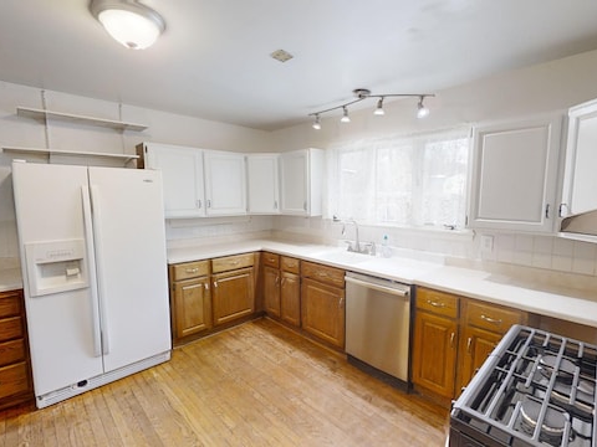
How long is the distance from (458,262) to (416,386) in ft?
3.45

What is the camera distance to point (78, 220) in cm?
225

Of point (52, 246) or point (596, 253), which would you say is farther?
point (52, 246)

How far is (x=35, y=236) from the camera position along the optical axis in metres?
2.11

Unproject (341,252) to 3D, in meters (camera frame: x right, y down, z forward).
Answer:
(0.48, 0.32, 3.15)

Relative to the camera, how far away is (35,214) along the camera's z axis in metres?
2.11

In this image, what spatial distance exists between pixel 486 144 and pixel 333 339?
2052mm

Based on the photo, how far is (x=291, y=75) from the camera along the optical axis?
2.28 meters

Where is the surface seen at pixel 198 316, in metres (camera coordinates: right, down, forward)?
(-1.00, 0.94, 3.04)

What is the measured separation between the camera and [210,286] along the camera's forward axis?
3112 millimetres

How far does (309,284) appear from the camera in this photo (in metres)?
2.96

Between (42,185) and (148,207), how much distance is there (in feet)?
2.21

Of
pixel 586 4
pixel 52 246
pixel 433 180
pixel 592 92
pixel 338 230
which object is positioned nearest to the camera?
pixel 586 4

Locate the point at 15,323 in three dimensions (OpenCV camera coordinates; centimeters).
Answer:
(-198, 70, 217)

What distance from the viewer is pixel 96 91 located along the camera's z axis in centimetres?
271

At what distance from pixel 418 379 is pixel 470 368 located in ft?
1.34

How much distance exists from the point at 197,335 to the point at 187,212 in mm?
1314

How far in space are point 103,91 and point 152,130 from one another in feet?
2.03

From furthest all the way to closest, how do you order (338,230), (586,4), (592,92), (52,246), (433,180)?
(338,230) → (433,180) → (52,246) → (592,92) → (586,4)

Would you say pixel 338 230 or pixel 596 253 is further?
pixel 338 230

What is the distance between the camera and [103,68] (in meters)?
2.23

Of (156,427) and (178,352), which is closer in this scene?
(156,427)

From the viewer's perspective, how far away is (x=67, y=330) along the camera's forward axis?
2.26 metres
